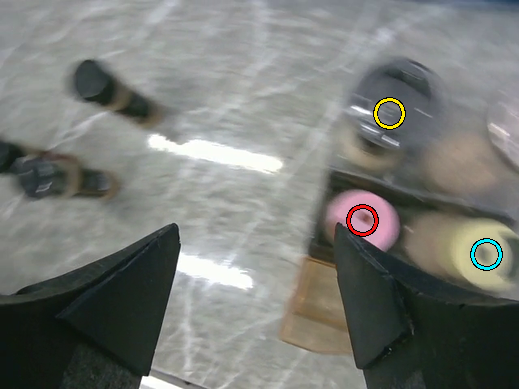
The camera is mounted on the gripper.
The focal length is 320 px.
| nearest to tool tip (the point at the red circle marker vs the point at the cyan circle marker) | the point at the red circle marker |
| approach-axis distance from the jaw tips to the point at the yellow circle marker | 9.8 cm |
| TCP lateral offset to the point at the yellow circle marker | right: 8.8 cm |
